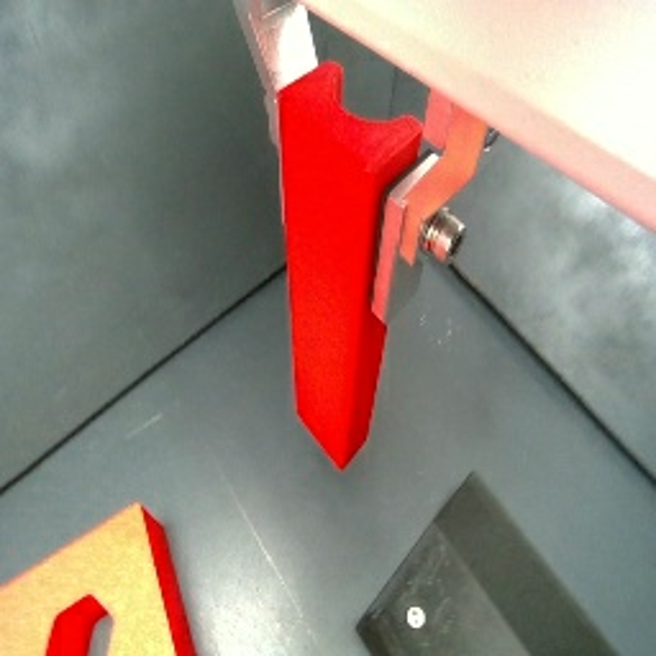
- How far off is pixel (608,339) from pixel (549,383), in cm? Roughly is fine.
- It comes to 5 centimeters.
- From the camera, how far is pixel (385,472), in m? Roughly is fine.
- Somewhere near 0.31 meters.
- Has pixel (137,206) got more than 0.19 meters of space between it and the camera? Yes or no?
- yes
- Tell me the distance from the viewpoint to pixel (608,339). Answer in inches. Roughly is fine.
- It's roughly 12 inches from the lens.
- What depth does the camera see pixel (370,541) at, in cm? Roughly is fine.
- It's roughly 28 centimeters from the lens.
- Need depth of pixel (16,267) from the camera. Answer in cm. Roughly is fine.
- Close to 27 centimeters.
